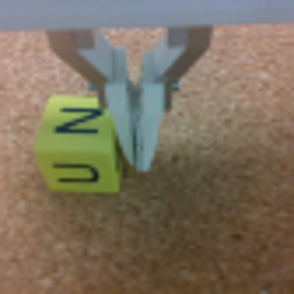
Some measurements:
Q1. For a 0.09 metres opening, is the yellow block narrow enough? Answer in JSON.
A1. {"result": true}

